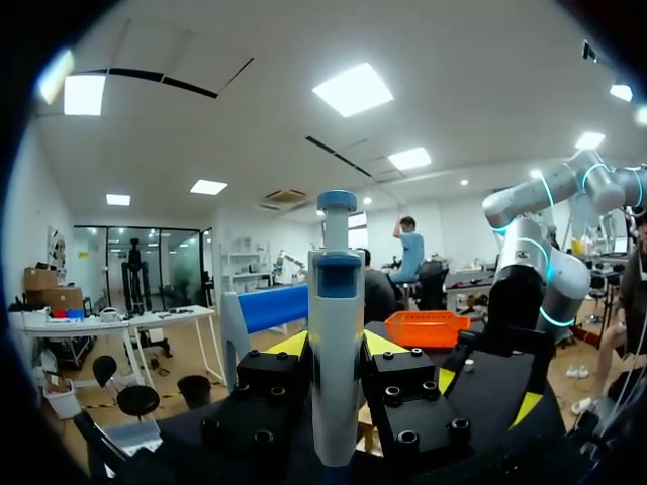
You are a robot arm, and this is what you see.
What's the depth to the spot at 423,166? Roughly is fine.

about 11 ft

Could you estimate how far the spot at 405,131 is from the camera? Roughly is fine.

about 8 ft

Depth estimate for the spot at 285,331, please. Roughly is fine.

about 10 ft

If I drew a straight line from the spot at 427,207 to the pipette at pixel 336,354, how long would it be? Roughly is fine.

about 19 ft

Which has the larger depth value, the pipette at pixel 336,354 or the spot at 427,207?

the spot at 427,207

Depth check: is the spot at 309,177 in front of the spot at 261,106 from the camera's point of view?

no

